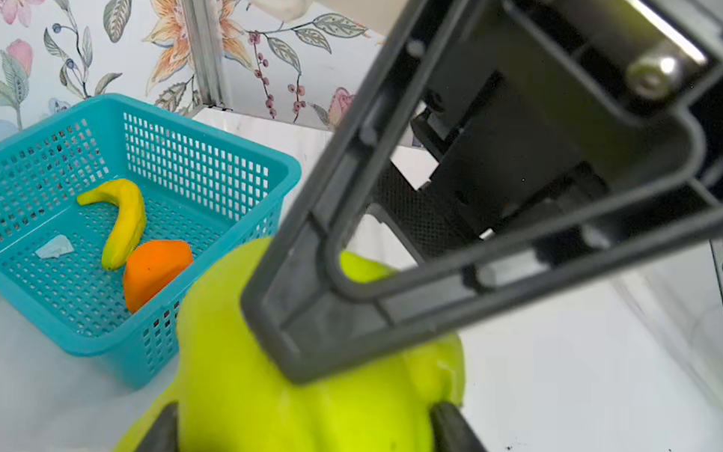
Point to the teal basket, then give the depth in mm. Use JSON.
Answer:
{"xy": [34, 170], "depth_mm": 577}

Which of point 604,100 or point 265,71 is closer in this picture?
point 604,100

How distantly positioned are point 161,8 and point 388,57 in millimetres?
786

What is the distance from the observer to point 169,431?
8.7 centimetres

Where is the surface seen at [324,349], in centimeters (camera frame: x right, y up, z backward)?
(-0.6, -1.6, -7.4)

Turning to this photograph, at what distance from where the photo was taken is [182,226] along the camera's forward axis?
593 millimetres

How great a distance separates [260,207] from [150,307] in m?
0.133

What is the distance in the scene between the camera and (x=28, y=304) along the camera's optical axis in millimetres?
379

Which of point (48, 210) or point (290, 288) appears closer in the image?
point (290, 288)

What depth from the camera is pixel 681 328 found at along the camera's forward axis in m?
0.502

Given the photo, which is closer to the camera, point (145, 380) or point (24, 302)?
point (24, 302)

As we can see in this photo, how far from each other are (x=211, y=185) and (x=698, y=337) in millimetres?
501

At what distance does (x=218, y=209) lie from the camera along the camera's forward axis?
59.4 cm

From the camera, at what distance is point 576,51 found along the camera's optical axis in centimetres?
8.4

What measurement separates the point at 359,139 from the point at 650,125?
43 millimetres

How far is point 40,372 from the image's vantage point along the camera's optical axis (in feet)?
1.511

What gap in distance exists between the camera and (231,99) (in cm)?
88.5

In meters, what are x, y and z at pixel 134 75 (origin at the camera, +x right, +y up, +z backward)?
(-0.353, 0.218, -0.725)

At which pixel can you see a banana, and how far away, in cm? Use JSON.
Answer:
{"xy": [124, 222], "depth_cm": 55.6}

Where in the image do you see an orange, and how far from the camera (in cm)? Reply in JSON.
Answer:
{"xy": [154, 267], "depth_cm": 45.9}
